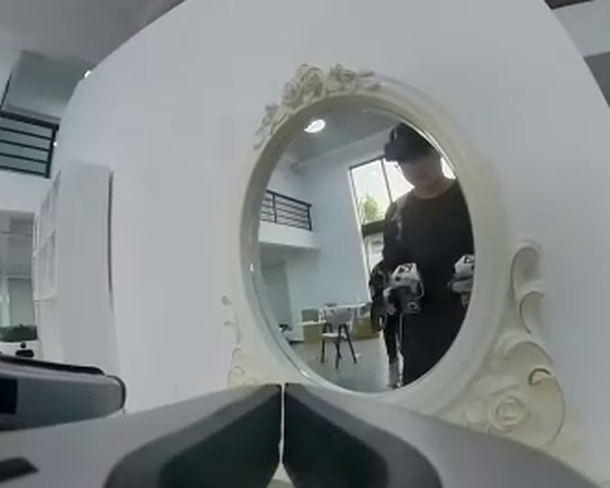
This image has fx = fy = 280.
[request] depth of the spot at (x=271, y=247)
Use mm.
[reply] 617 mm
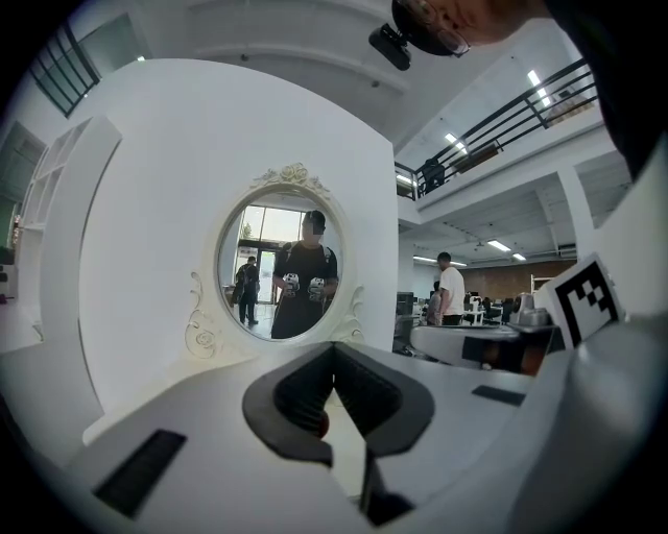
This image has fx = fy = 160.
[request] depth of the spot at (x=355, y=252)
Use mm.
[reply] 590 mm
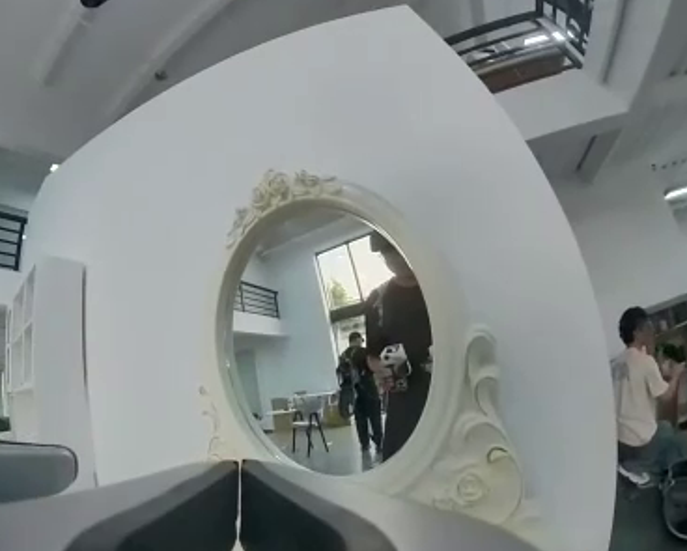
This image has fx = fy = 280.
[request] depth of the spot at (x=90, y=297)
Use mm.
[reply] 959 mm
